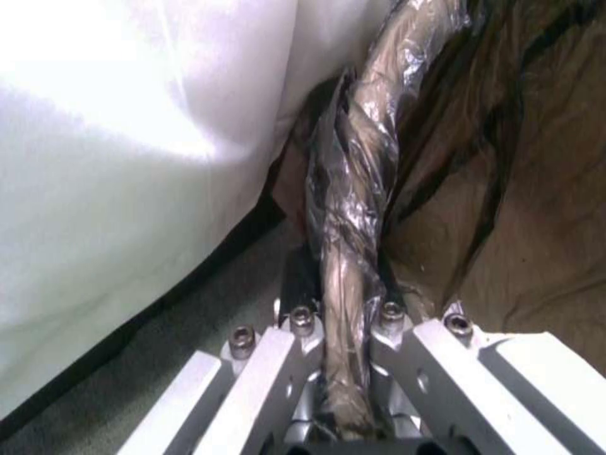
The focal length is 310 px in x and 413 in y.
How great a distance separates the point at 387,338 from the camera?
0.315 feet
